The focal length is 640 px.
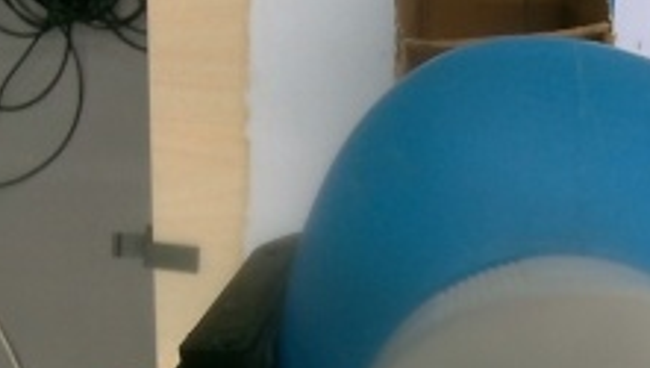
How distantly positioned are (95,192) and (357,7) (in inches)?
36.56

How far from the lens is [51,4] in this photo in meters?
1.25

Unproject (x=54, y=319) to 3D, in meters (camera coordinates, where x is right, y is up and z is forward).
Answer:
(-0.511, -0.264, 1.309)

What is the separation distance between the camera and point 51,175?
1.29 metres

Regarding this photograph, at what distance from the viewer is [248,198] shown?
50.5 cm

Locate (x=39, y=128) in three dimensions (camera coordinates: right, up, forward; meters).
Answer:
(-0.517, 0.099, 1.295)

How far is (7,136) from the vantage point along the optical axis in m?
1.31

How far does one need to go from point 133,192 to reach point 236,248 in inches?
31.14

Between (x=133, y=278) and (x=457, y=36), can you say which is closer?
(x=457, y=36)

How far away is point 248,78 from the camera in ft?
1.63

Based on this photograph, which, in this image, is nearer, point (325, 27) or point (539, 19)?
point (539, 19)

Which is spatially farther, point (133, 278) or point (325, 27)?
point (133, 278)

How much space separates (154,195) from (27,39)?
89.6 centimetres

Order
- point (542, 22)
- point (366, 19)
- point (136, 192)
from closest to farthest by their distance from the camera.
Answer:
point (542, 22)
point (366, 19)
point (136, 192)

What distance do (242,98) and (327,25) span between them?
0.09 meters

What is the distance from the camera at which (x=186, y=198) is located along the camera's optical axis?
1.727 feet

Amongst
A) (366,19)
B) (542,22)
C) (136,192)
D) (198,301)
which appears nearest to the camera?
(542,22)

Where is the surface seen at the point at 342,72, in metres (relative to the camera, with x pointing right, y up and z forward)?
(0.015, 0.081, 0.477)

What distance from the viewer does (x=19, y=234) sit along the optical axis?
1317 millimetres

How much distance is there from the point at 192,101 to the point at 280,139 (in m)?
0.08

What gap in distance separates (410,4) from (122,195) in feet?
3.34

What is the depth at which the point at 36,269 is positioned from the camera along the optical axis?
131.2 centimetres

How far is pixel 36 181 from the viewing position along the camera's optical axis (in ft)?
4.28
